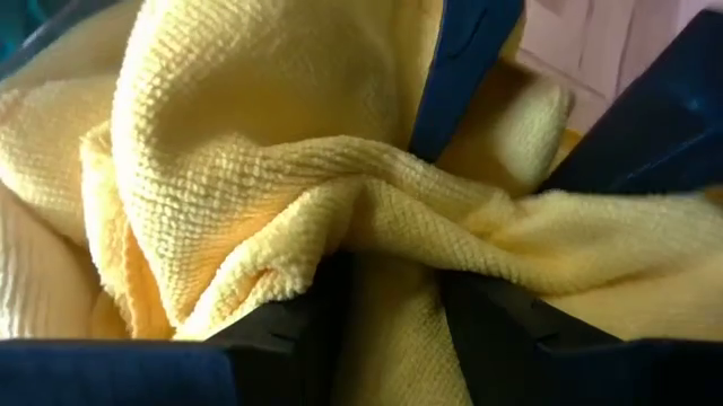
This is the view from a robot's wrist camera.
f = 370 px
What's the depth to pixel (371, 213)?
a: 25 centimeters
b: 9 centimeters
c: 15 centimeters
b
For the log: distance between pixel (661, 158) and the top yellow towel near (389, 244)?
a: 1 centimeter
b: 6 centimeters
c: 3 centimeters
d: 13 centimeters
b
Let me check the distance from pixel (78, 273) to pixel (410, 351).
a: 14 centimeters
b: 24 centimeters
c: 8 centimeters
c
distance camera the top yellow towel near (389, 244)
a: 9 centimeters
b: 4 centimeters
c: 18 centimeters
a
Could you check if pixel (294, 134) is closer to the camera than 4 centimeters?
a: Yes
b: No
b
